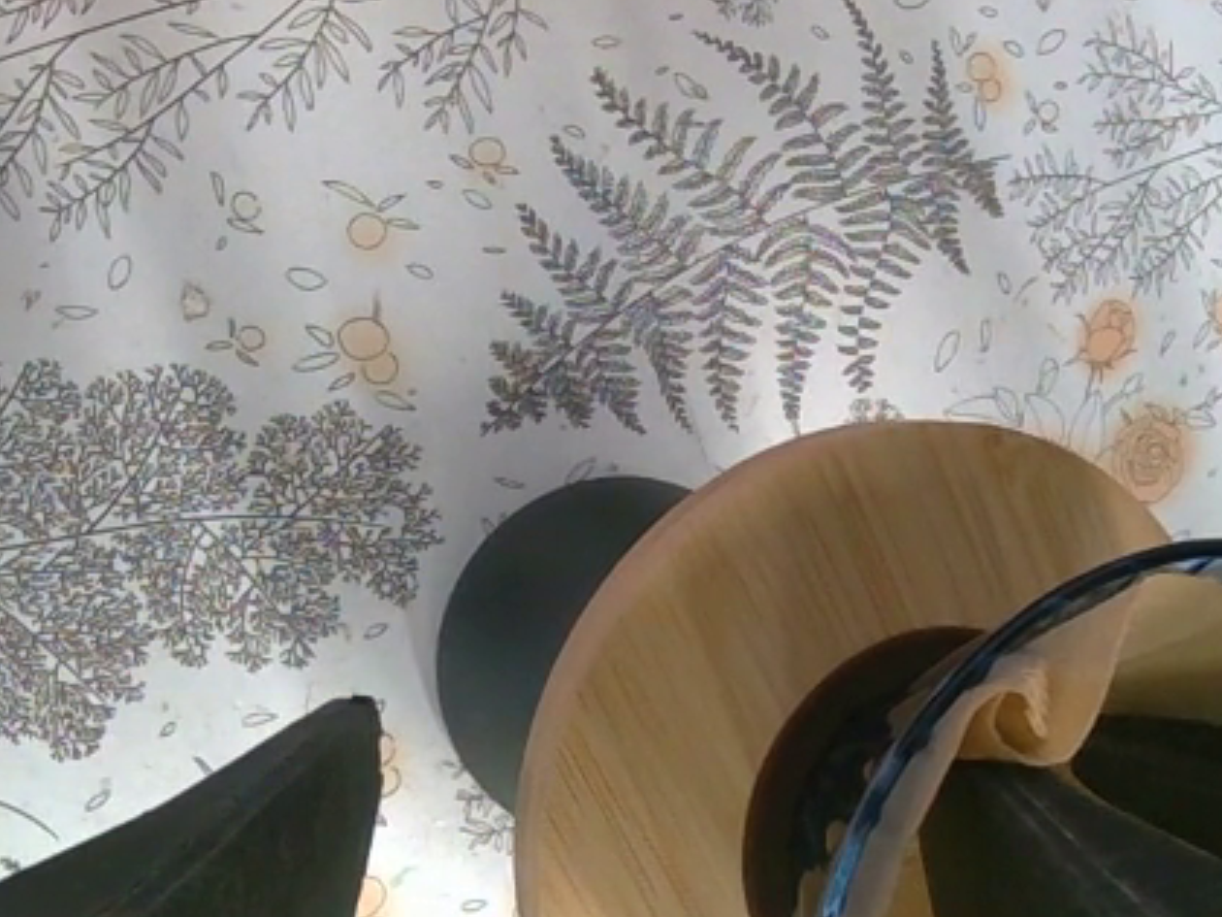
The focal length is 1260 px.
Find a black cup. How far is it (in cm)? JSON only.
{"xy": [533, 612], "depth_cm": 28.1}
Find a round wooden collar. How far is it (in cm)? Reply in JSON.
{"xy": [708, 758], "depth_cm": 16.8}
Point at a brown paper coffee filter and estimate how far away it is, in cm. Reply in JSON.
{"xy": [1013, 714], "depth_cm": 12.1}
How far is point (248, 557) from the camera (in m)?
0.281
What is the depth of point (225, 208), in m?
0.271
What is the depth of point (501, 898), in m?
0.313
